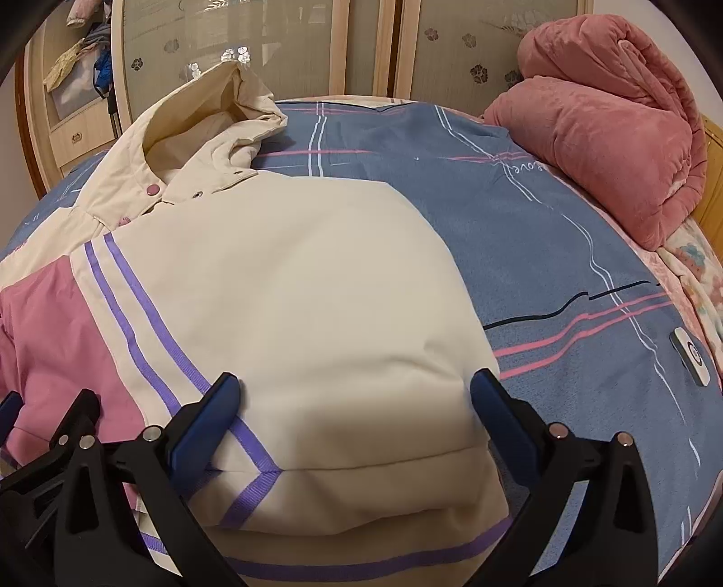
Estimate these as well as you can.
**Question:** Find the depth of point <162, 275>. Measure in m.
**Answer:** Close to 0.132 m.

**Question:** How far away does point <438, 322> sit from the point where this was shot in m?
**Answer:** About 0.115 m.

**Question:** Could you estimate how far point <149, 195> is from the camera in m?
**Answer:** Roughly 0.217 m.

